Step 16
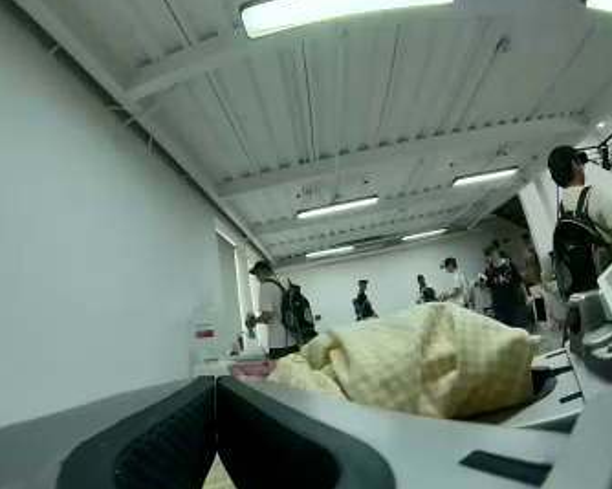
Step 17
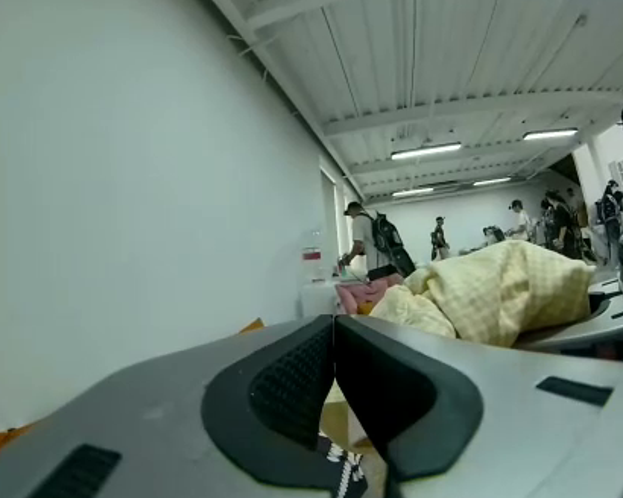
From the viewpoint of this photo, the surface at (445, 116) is 7.4 feet away.
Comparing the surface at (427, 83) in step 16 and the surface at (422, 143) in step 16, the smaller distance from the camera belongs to the surface at (427, 83) in step 16.
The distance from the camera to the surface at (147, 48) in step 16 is 4.3 feet.
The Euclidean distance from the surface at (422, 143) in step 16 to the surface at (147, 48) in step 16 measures 9.8 feet.
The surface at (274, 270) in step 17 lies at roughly 5.6 feet from the camera.
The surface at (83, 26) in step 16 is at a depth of 3.1 feet.
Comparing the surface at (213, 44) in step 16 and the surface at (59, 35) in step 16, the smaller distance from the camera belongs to the surface at (59, 35) in step 16.
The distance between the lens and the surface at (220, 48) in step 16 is 4.5 feet.
